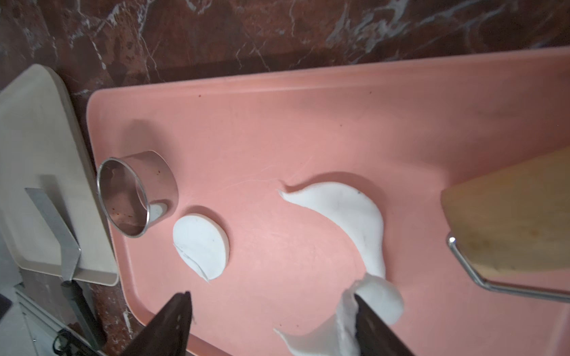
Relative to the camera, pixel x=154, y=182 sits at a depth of 19.2 centimetres.
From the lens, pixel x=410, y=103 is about 13.2 centimetres away.
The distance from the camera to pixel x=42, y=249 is 37.8 centimetres.
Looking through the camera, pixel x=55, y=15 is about 22.0 centimetres away.
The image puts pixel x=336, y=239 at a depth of 16.8 centimetres.
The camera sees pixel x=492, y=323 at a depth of 14.7 centimetres.
